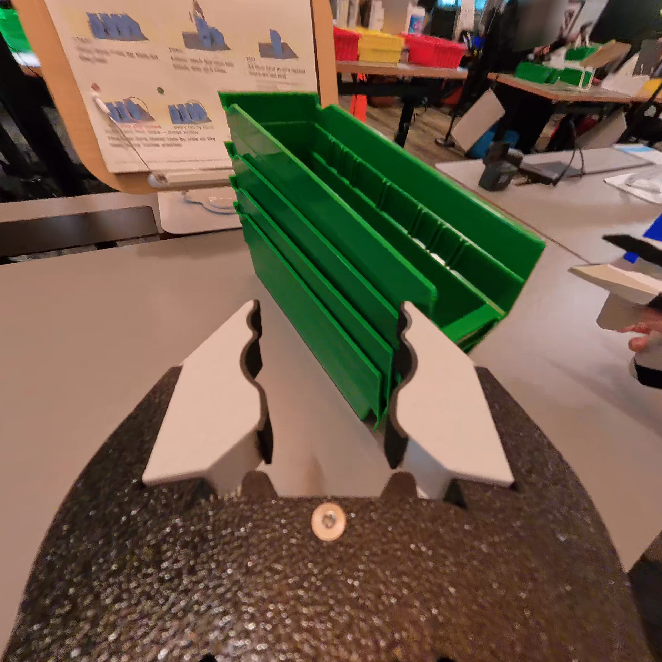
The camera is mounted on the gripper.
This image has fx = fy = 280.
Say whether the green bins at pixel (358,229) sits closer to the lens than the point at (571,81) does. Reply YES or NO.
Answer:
YES
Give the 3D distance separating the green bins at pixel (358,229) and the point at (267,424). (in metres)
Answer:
0.123 m
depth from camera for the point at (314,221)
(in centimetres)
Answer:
19.9 cm
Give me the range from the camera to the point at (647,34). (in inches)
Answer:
153.5 in
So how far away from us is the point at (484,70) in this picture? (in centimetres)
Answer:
279.9 cm
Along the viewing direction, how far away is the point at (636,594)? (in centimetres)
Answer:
26.5 cm
